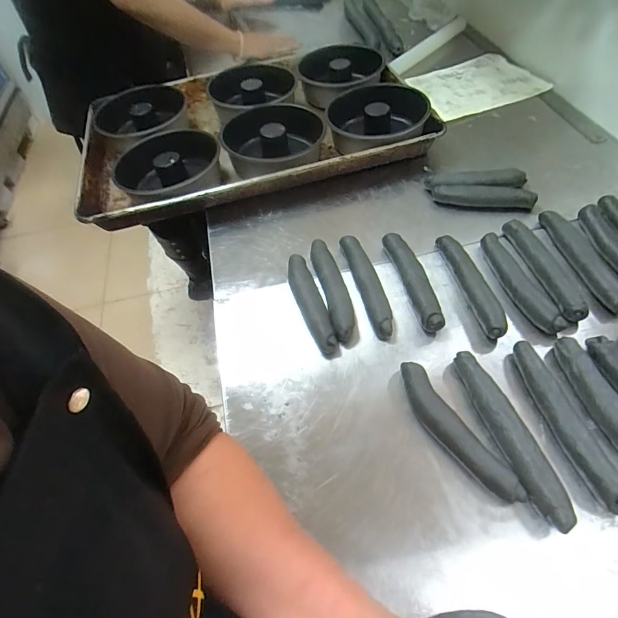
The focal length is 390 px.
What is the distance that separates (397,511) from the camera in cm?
35.5

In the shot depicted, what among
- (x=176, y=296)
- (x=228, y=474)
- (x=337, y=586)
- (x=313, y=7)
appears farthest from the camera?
(x=176, y=296)

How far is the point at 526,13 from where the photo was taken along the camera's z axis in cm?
83.7

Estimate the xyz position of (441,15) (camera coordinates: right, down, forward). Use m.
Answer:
(0.311, -0.691, 0.904)

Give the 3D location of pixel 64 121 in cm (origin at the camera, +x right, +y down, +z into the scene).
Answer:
(-60.8, -46.7, 96.6)

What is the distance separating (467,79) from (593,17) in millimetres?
221

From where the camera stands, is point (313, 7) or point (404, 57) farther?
point (313, 7)

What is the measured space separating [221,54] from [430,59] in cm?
46.9

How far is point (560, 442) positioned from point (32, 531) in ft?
1.377

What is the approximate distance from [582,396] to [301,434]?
0.943 feet

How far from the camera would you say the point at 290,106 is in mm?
699

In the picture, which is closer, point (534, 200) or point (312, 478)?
point (312, 478)

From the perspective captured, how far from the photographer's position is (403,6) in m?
0.964

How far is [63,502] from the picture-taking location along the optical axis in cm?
16.7

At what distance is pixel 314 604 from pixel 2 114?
287.6cm

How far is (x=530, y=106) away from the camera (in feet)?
2.364

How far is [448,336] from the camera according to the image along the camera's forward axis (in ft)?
1.498

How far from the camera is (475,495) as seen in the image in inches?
14.01

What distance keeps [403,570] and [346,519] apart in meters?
0.061

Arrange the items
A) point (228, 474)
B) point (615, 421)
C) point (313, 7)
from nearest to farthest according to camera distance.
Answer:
1. point (228, 474)
2. point (615, 421)
3. point (313, 7)

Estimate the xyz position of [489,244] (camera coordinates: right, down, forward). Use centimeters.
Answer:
(23.7, -8.4, 50.2)

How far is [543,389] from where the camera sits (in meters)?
0.391

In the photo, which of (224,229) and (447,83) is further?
(447,83)
